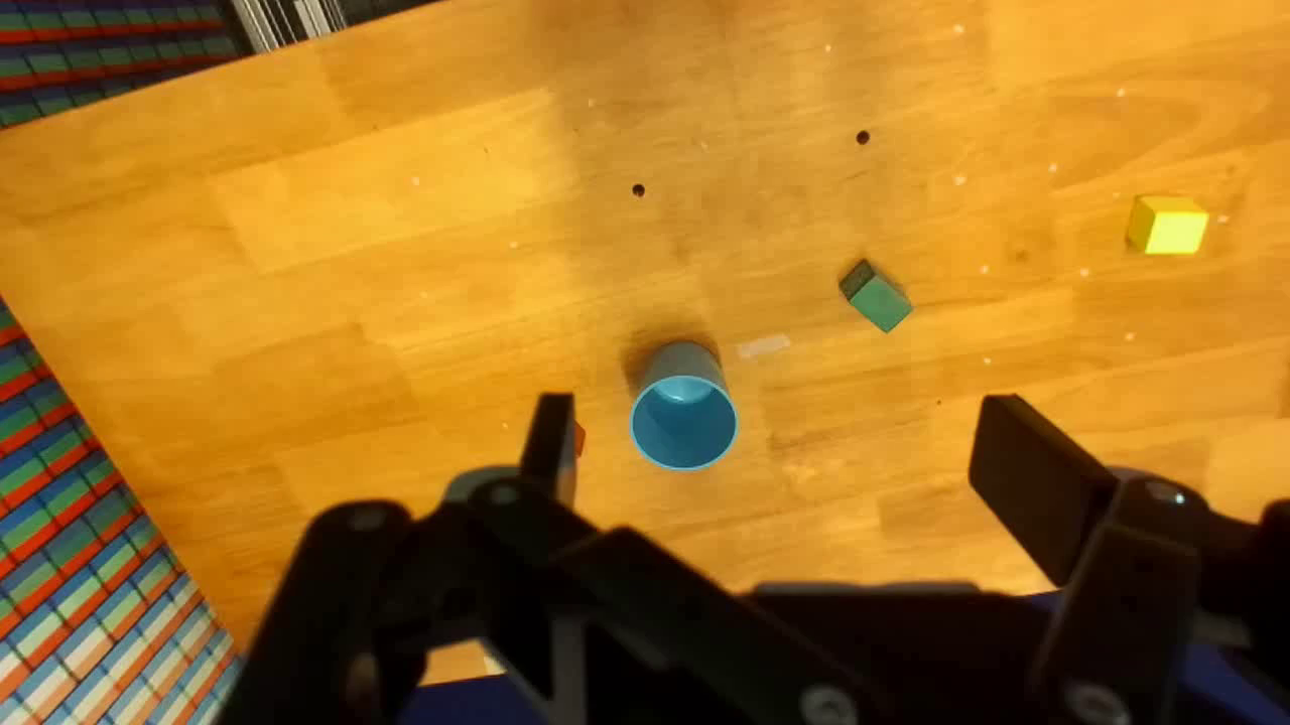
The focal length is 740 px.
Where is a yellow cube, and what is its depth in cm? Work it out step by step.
Location: (1169, 225)
Endpoints: (1168, 196), (1168, 255)
Span in the image = 255 - 196 = 59 px
Physical span ≈ 4.1 cm
Distance = focal length × physical span / span in the image = 740 × 4.1 / 59 = 51.4 cm
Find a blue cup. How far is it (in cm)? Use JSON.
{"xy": [684, 409], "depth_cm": 61.3}
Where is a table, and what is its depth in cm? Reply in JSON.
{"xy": [455, 253], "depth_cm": 58.6}
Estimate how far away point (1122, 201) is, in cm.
54.2
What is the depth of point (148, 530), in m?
0.751
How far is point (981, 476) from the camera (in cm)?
15.8
